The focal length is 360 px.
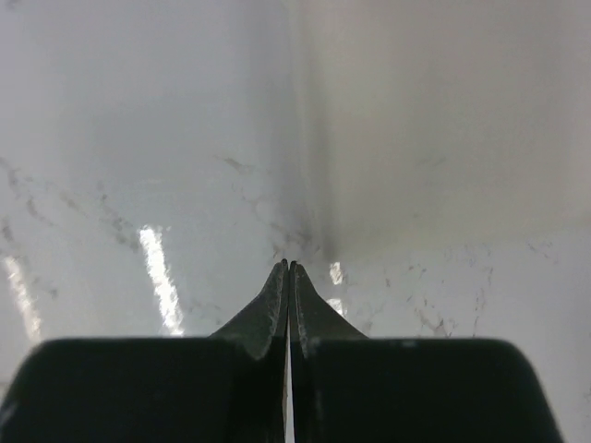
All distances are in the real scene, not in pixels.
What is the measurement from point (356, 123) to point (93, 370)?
0.469ft

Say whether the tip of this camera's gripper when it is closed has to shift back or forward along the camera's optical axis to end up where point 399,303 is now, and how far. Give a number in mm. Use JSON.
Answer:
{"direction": "forward", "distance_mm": 22}

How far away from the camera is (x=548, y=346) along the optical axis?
0.179 m

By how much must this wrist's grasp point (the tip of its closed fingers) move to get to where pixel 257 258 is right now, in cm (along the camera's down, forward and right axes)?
(-0.4, 1.6, -1.5)

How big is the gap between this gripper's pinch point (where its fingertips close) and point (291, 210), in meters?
0.029

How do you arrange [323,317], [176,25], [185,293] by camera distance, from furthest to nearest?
[185,293]
[176,25]
[323,317]

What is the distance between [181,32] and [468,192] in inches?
5.57

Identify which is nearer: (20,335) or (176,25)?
(176,25)

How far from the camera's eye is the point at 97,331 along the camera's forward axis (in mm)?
168

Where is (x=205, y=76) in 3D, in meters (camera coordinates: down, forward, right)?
(-0.061, 0.150, -0.037)

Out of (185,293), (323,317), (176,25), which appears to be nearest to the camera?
(323,317)

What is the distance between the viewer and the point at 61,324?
0.167 metres

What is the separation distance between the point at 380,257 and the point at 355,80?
79 mm

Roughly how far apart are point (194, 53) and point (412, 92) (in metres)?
0.093

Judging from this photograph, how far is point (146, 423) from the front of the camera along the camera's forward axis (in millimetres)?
29

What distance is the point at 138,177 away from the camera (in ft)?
0.512

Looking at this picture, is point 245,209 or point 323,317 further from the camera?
point 245,209

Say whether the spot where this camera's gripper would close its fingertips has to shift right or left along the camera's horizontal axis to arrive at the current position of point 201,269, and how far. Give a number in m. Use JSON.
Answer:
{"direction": "left", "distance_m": 0.040}

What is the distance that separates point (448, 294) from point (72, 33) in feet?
0.655

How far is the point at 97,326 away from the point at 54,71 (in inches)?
4.44

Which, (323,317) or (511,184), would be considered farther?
(511,184)

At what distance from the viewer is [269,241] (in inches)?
6.43

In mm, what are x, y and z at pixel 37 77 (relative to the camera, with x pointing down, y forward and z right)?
(-60, 147, -106)

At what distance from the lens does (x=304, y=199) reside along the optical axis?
0.527 feet

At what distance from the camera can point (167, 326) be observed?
0.554 ft

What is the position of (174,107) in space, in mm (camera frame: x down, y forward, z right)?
(-48, 151, -50)

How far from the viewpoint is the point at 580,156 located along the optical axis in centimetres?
16.2
